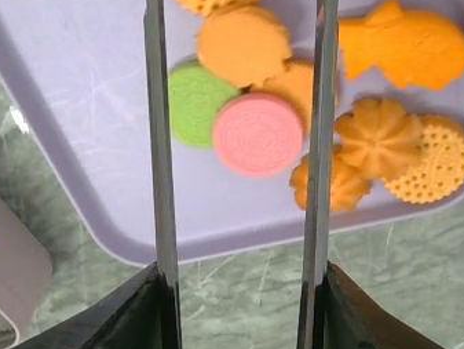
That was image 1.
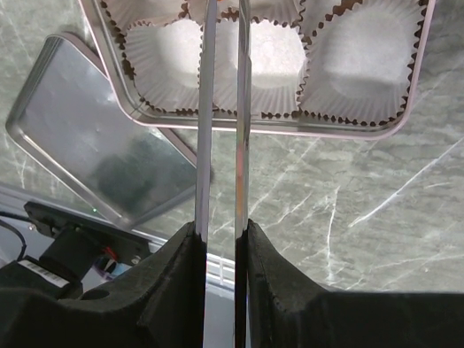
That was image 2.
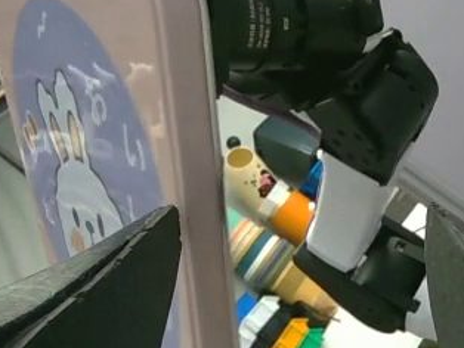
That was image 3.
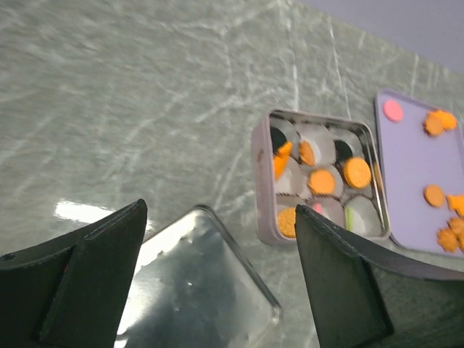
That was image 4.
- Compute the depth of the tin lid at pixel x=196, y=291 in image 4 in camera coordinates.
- Depth: 34 cm.
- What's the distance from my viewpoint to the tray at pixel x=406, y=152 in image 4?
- It's about 53 cm away.
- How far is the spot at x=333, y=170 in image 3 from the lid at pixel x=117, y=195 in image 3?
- 25 cm
